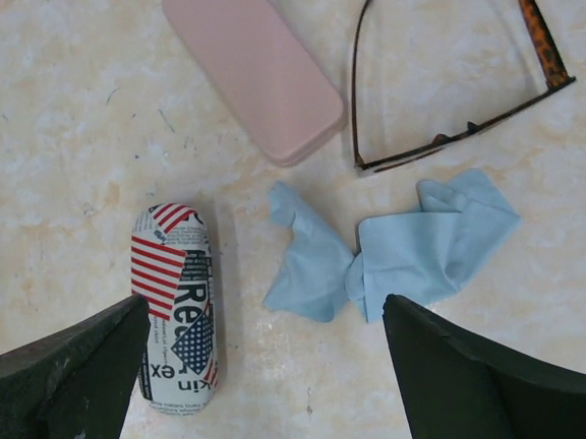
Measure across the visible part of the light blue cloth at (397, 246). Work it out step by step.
True size ≈ 16.0 cm
Edges: (286, 254), (503, 240)
Size in the image = √((503 - 286)² + (254 - 240)²) = 217 px
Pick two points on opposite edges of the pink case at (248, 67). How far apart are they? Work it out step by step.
True size ≈ 6.8 cm
Edges: (218, 90), (293, 36)
Size in the image = √((293 - 218)² + (90 - 36)²) = 92 px
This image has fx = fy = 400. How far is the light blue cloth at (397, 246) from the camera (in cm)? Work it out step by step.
Depth = focal length · true size / size in the image = 400 · 16.0 / 217 = 29.5 cm
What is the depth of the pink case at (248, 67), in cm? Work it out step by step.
Depth = focal length · true size / size in the image = 400 · 6.8 / 92 = 29.6 cm
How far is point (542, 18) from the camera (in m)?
0.263
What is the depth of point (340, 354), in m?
0.307
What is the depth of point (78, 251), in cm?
34.0
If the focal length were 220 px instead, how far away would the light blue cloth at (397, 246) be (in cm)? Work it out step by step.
Depth = focal length · true size / size in the image = 220 · 16.0 / 217 = 16.2 cm
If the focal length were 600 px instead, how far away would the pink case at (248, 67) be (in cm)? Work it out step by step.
Depth = focal length · true size / size in the image = 600 · 6.8 / 92 = 44.3 cm
